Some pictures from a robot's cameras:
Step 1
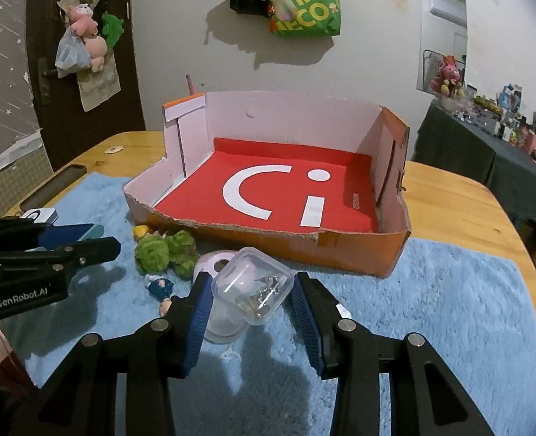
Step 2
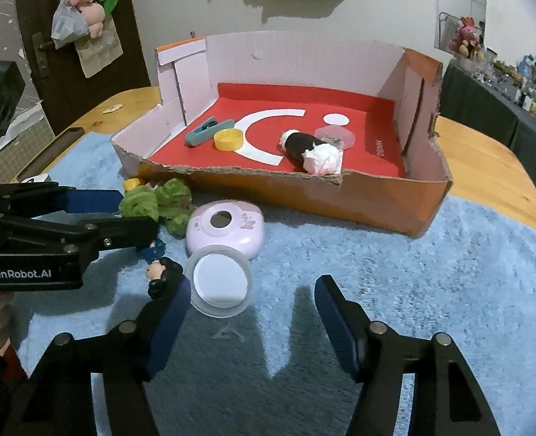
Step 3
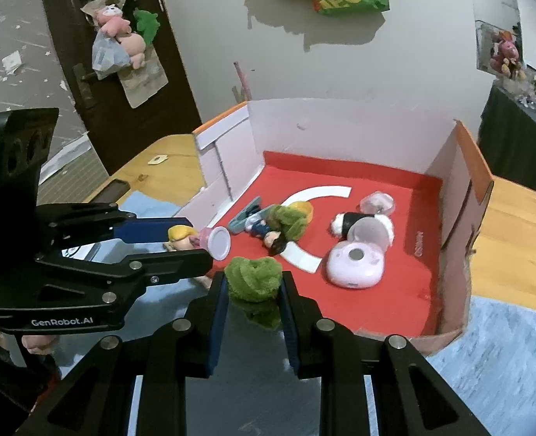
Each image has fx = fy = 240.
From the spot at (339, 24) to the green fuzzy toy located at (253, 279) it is 121.1cm.
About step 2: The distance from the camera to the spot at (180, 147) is 24.0cm.
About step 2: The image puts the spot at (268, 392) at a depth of 9.7cm.
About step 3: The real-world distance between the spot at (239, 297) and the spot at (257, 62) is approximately 136.4cm.
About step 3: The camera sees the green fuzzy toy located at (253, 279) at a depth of 11.3cm.
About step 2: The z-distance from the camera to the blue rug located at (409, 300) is 12.4cm.
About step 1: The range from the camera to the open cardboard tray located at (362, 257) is 18.0cm.
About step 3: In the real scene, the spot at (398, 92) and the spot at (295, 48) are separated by 55.7cm, point to point.
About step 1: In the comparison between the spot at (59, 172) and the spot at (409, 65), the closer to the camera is the spot at (59, 172).
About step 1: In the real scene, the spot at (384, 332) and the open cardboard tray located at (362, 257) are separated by 6.3cm, point to point.
